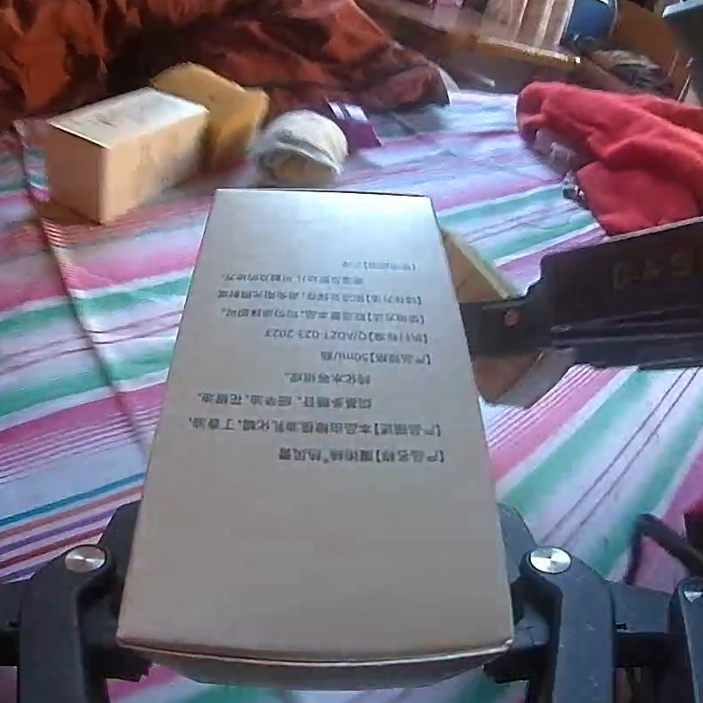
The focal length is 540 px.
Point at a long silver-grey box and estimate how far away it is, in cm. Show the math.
Pixel: (318, 427)
Opposite edges: (155, 435), (487, 447)
Span in pixels = sqrt((487 - 155)^2 + (447 - 435)^2) = 332 px
Real span: about 5.4 cm
Depth = focal length * real span / span in pixels = 540 * 5.4 / 332 = 8.8 cm
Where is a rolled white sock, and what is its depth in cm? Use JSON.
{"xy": [301, 142], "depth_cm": 34.5}
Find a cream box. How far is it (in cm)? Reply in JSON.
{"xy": [125, 151], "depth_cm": 27.9}
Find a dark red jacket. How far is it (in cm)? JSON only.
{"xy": [118, 42], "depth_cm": 41.1}
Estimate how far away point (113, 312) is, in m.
0.240
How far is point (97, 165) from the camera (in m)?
0.270
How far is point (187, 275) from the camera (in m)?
0.273
